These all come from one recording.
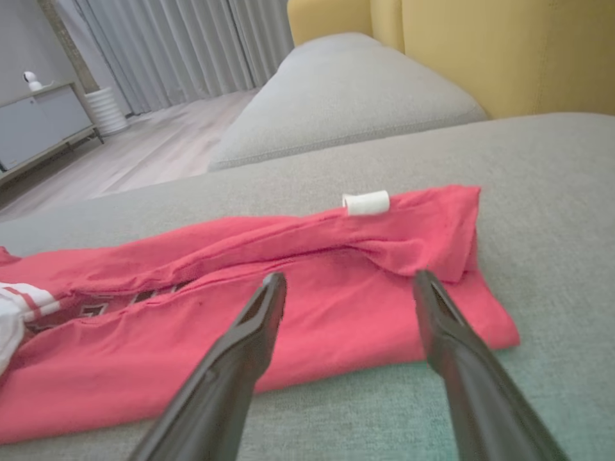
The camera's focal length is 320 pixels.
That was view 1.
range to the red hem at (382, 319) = 0.156m
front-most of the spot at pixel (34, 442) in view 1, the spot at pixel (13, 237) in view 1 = the spot at pixel (34, 442) in view 1
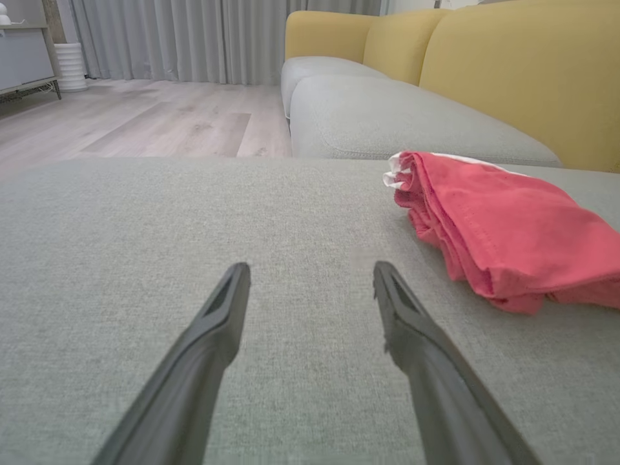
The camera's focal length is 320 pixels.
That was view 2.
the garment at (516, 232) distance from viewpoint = 0.188m
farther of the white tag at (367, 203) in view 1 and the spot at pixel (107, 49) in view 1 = the spot at pixel (107, 49) in view 1
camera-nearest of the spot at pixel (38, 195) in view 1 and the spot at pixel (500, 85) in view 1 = the spot at pixel (500, 85) in view 1
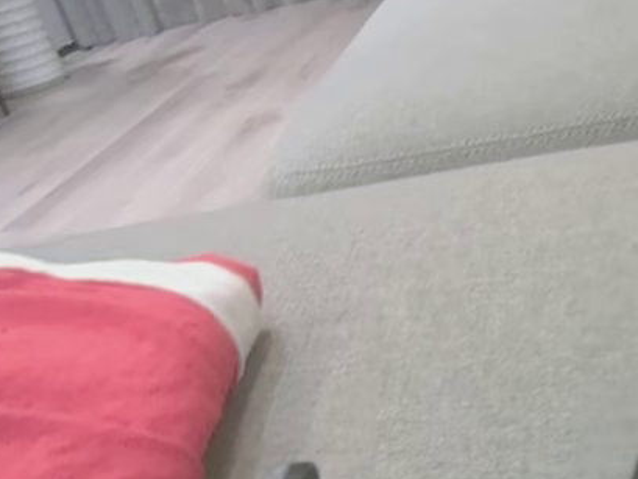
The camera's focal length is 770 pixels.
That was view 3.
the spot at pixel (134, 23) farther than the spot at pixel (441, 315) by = 3.791m
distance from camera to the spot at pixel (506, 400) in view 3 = 0.209m
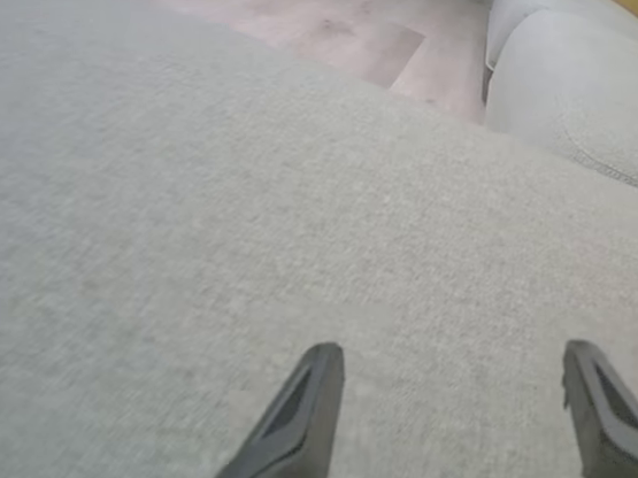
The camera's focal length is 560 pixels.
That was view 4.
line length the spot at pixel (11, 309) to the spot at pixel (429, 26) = 2.506m
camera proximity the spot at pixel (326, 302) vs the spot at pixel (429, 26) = the spot at pixel (326, 302)
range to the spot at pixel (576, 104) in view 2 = 0.703m
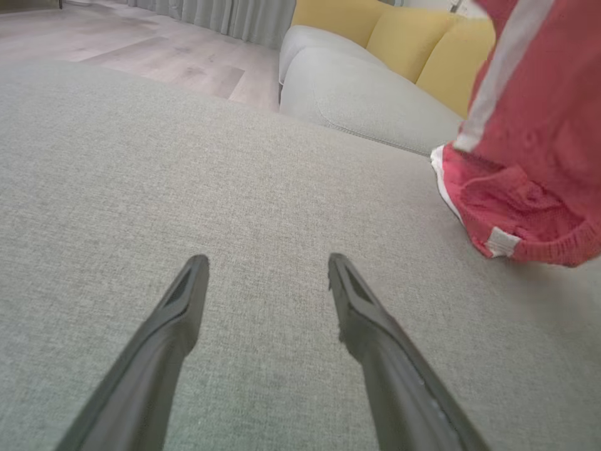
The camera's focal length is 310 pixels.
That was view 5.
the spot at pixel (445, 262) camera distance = 0.240m
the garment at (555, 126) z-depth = 0.238m
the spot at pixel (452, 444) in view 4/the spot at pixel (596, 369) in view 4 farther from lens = the spot at pixel (452, 444) in view 4
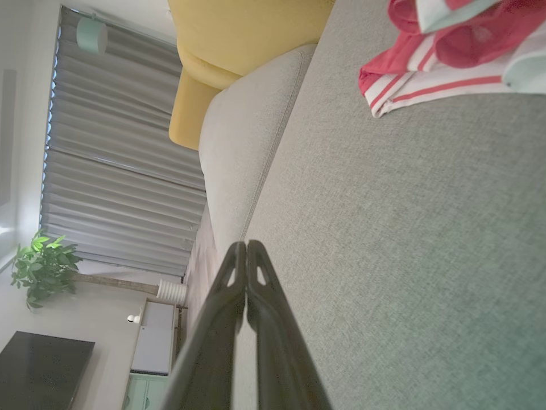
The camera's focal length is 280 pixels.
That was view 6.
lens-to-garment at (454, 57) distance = 0.142m
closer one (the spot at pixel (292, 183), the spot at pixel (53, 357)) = the spot at pixel (292, 183)
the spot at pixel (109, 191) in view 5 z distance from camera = 0.184m
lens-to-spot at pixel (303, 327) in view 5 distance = 0.161m
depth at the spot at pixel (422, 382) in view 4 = 0.178m
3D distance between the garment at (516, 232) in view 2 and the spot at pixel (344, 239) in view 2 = 0.116m
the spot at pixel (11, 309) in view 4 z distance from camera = 0.176m
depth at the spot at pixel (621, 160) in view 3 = 0.359m
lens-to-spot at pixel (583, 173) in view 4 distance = 0.376m
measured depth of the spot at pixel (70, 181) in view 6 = 3.292m
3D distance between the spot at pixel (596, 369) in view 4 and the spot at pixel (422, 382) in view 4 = 0.095m
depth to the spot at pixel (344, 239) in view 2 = 0.252m
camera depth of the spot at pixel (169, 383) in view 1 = 0.156m
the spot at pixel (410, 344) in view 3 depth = 0.247m
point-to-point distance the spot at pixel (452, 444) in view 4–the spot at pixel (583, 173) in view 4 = 0.281m
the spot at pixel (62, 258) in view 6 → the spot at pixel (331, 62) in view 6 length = 3.533m
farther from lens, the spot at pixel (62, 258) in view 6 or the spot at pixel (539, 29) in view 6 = the spot at pixel (62, 258) in view 6
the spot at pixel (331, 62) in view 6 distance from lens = 0.312m
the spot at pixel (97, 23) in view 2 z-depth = 3.005m
